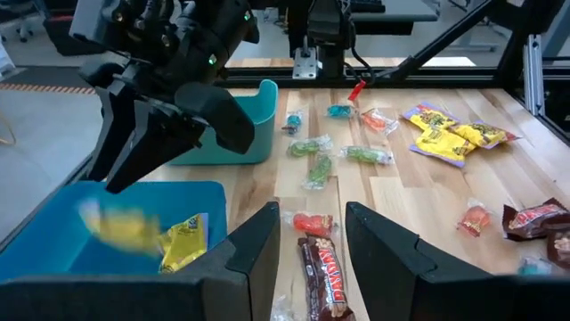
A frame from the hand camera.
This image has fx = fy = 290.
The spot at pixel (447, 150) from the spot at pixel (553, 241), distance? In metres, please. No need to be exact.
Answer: Around 0.17 m.
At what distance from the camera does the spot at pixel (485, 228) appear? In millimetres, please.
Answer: Approximately 333 mm.
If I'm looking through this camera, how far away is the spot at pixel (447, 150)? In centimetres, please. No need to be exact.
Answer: Somewhere near 43 cm.
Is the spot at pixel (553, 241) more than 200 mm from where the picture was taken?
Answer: Yes
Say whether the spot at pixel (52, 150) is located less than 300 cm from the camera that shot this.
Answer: Yes
